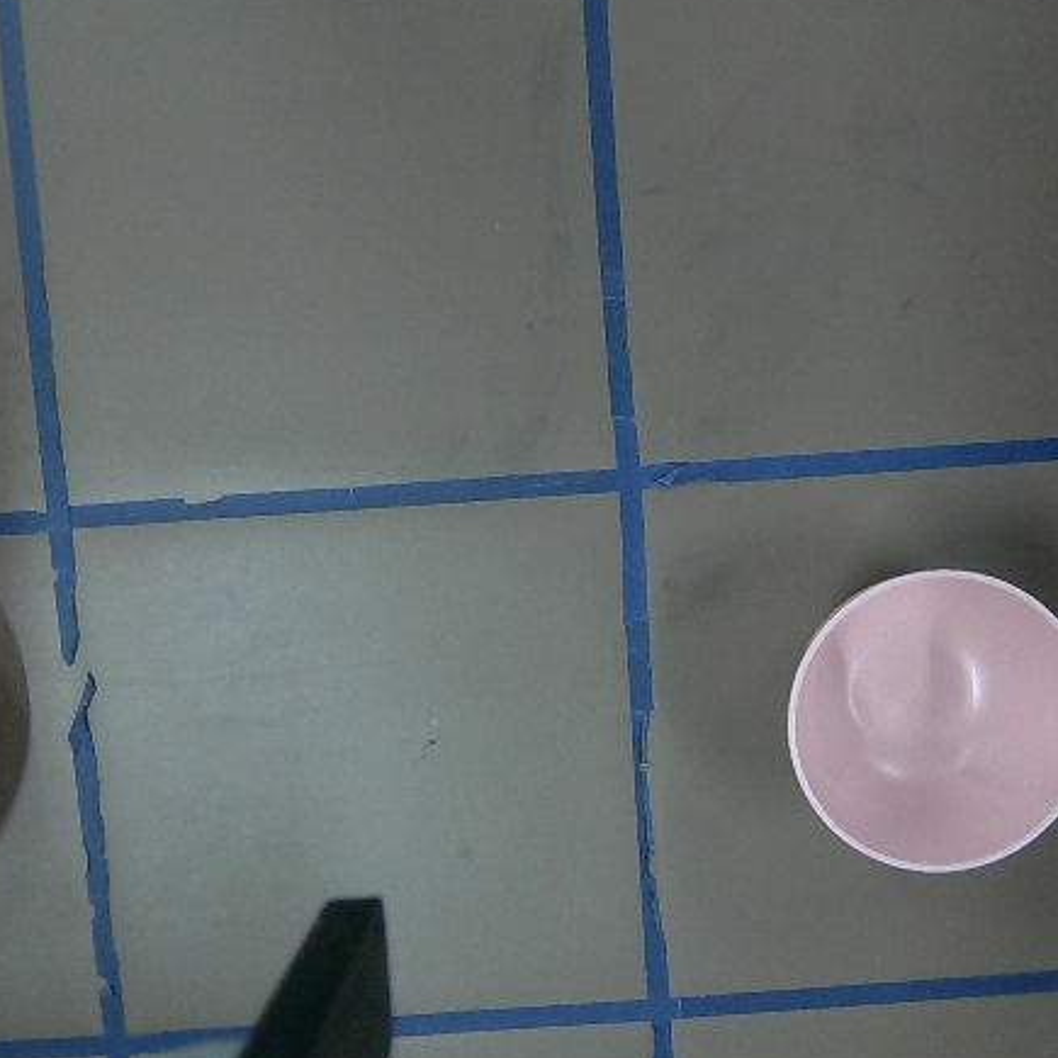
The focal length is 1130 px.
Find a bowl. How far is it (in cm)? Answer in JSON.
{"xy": [940, 721], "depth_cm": 48.0}
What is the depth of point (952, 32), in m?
0.459
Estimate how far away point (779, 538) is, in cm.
48.0
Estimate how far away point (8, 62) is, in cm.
45.9
